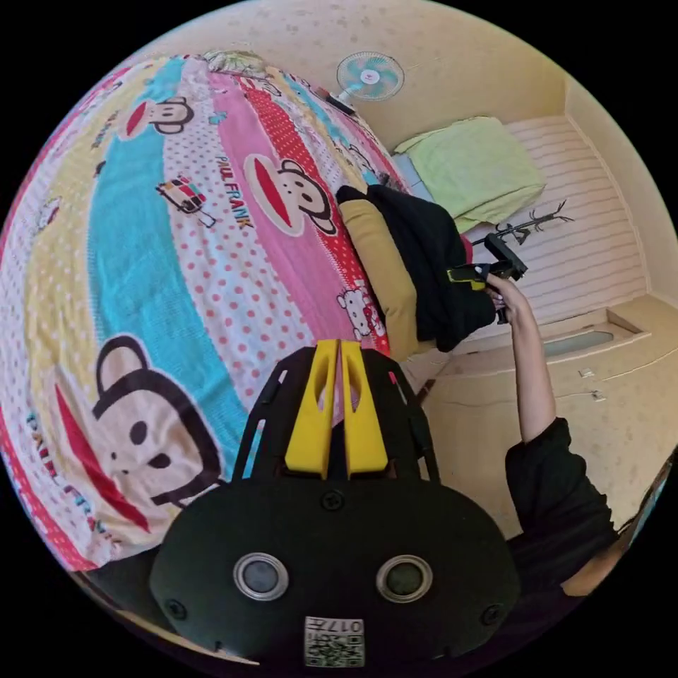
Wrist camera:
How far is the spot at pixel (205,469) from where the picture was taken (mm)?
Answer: 119 millimetres
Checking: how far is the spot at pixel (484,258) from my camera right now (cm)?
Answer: 151.6 centimetres
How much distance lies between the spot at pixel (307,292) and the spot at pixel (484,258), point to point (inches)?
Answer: 80.8 inches
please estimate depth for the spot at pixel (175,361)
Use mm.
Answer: 123 millimetres
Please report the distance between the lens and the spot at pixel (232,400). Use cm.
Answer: 14.9 centimetres
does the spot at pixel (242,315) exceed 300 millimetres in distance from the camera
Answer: No
